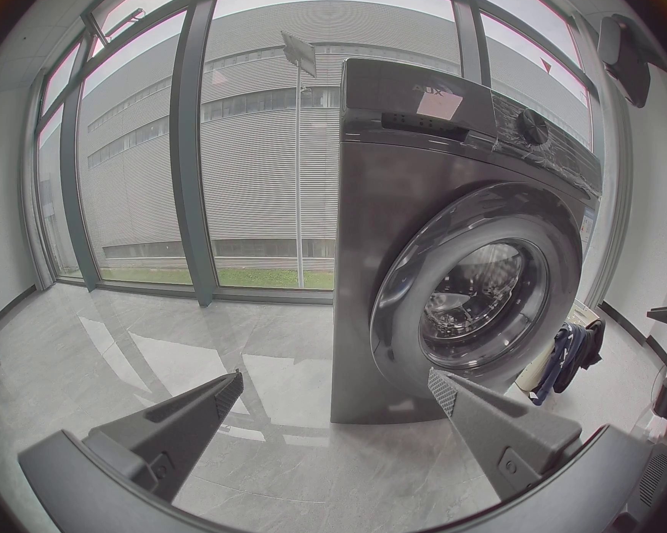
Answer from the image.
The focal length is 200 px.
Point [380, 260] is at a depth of 292 millimeters.
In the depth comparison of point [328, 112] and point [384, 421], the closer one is point [384, 421].
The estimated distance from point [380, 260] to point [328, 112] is 906 millimeters.
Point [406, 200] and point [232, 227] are 1048 millimeters apart.
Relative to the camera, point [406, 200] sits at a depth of 254 millimeters.
